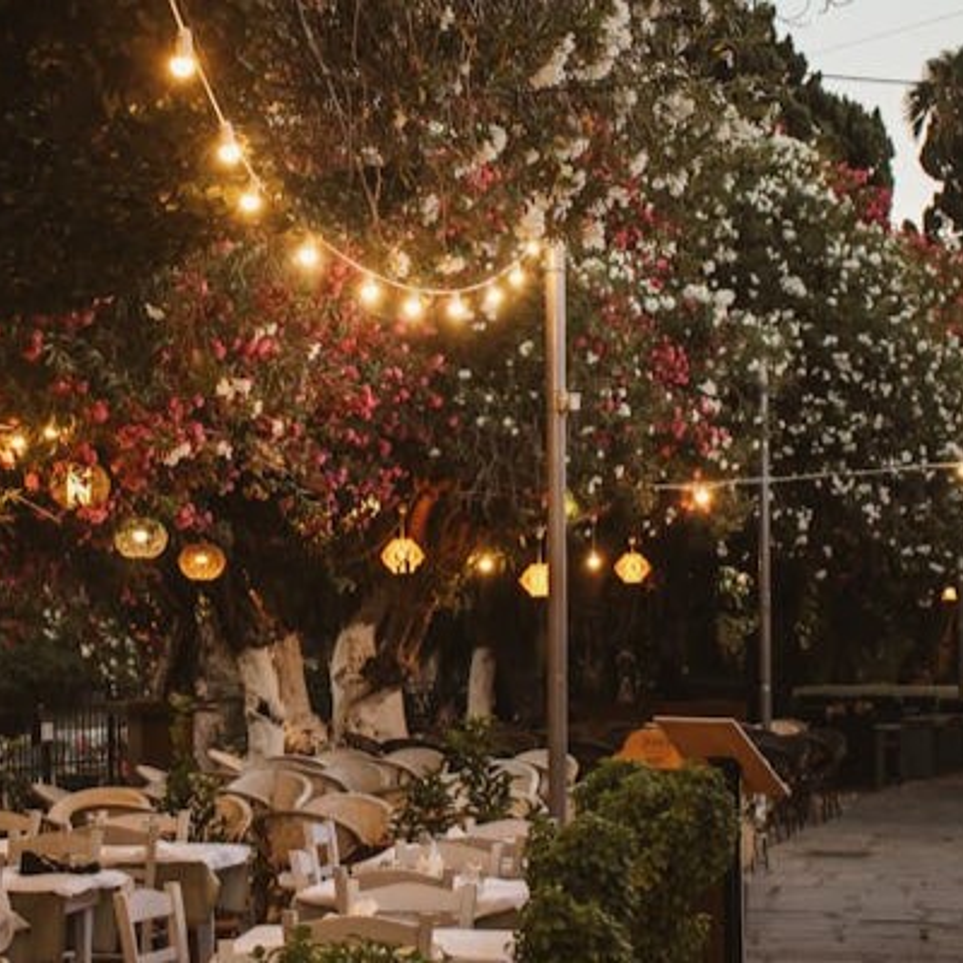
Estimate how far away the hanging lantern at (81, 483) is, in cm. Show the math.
Edges: (52, 486), (111, 486)
Real size ≈ 35.2 cm
Size in pixels = 111 − 52 = 59 px
Focal length ≈ 2290 px
Depth = focal length × real size ÷ size in pixels = 2290 × 35.2 ÷ 59 = 1366.2 cm
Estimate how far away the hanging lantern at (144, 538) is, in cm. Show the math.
Edges: (112, 539), (169, 539)
Real size ≈ 36.4 cm
Size in pixels = 169 − 112 = 57 px
Depth = focal length × real size ÷ size in pixels = 2290 × 36.4 ÷ 57 = 1462.4 cm
